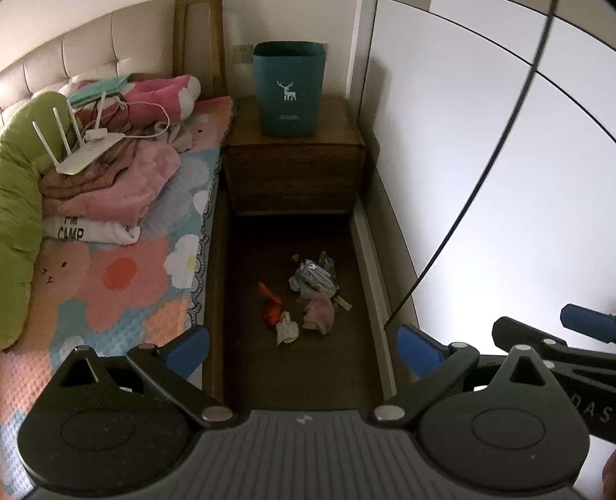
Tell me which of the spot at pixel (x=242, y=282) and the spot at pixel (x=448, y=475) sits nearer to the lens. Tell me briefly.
The spot at pixel (x=448, y=475) is in front.
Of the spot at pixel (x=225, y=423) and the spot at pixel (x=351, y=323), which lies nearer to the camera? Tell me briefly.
Going with the spot at pixel (x=225, y=423).
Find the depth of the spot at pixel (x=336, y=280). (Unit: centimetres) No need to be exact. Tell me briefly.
Looks like 116 centimetres.
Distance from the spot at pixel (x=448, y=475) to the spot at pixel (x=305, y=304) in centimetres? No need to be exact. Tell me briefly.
About 104 centimetres.
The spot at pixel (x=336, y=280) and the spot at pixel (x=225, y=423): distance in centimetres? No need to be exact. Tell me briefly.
They're about 111 centimetres apart.
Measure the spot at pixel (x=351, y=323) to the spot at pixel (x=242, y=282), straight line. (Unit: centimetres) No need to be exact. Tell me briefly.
That's roughly 44 centimetres.
